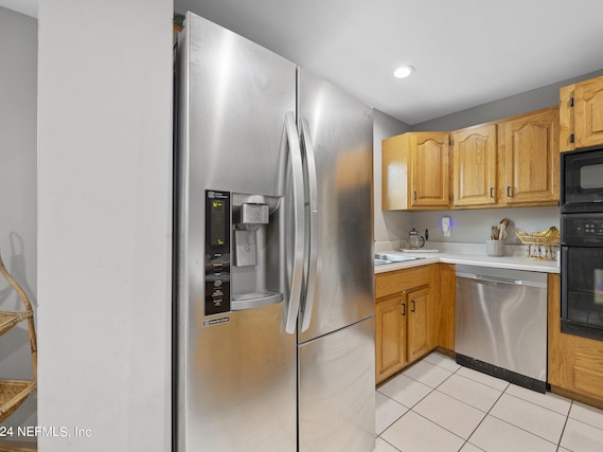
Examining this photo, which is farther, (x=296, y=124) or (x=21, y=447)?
(x=21, y=447)

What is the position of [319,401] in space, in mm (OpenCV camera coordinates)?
(83, 771, 1200)

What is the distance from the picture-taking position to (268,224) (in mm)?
1091

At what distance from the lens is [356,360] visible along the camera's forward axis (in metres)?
1.38

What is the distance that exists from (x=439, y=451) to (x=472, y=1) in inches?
97.1

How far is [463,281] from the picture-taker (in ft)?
7.61

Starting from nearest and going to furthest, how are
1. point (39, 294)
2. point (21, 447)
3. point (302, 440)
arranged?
point (39, 294) < point (302, 440) < point (21, 447)

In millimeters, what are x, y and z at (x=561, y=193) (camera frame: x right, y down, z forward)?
(1865, -237, 1878)

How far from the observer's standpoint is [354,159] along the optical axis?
136 cm

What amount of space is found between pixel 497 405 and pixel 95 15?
112 inches

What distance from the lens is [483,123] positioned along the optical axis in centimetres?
268

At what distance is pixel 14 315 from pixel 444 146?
133 inches

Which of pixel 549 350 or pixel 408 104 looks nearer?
pixel 549 350

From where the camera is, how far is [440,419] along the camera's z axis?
170cm

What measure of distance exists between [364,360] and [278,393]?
55 centimetres

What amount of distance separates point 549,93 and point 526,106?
18cm

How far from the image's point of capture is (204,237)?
92cm

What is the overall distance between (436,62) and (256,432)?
2560mm

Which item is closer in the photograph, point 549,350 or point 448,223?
point 549,350

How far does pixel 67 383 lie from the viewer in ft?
2.65

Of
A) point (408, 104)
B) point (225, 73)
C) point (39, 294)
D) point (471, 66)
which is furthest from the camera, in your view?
point (408, 104)

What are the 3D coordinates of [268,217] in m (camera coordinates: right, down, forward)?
(-0.12, -0.03, 1.06)

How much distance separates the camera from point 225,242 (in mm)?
965
